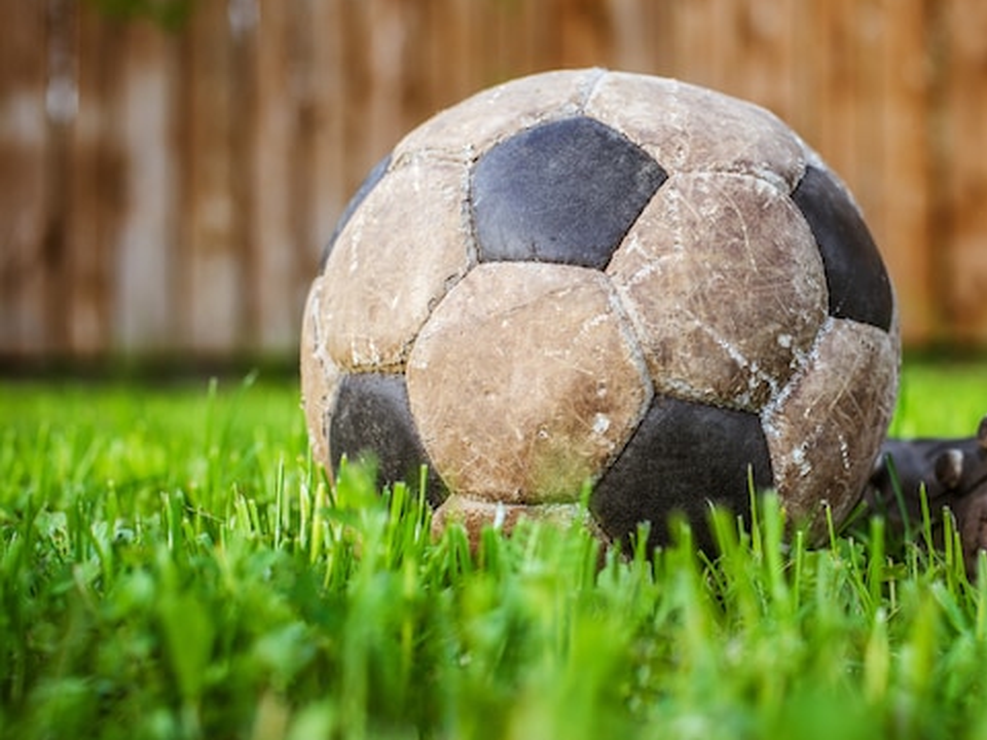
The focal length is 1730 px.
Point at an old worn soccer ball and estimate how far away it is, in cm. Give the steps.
Location: (605, 313)
Edge pixels: (309, 297), (897, 334)
Size in pixels = √((897 − 309)² + (334 − 297)²) = 589 px
True size ≈ 22.1 cm
Depth = focal length × true size / size in pixels = 1730 × 22.1 / 589 = 64.9 cm
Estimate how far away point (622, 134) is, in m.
0.672
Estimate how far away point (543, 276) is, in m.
0.640
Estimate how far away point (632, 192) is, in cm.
65.5
